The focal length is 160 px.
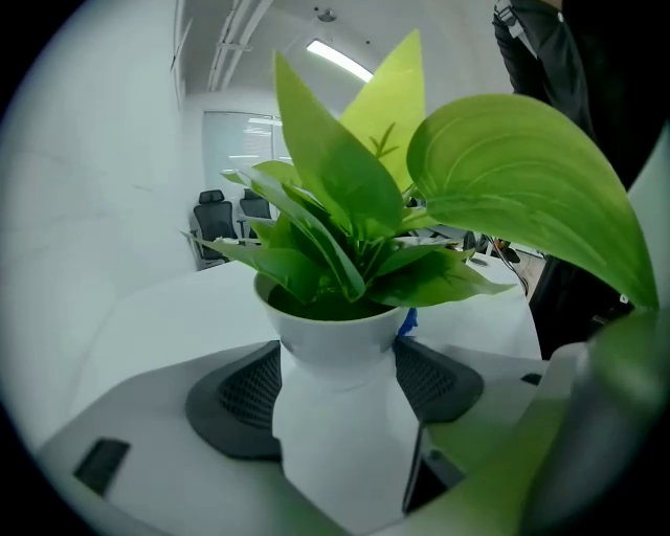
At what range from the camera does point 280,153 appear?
76.66 inches

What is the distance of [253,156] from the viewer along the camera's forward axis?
1.736 m

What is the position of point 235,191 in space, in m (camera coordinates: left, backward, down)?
(1.328, -1.739, -0.992)

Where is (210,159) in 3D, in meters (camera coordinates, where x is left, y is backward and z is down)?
(1.524, -1.392, -1.302)

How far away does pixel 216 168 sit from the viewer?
57.99 inches

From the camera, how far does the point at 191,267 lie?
3.596ft

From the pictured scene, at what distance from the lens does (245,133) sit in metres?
1.537

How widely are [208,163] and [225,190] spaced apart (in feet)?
1.286

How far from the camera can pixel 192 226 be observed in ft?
4.669

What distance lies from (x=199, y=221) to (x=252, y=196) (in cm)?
74.0

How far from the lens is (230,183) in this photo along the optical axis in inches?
65.82

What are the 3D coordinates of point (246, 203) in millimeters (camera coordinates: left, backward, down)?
(1152, -1779, -810)

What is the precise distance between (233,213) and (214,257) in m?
0.772

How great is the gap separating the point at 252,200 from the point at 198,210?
0.684 m

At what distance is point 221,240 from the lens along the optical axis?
1531mm

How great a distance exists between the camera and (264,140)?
173.5 centimetres

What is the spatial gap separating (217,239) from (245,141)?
133.8 centimetres
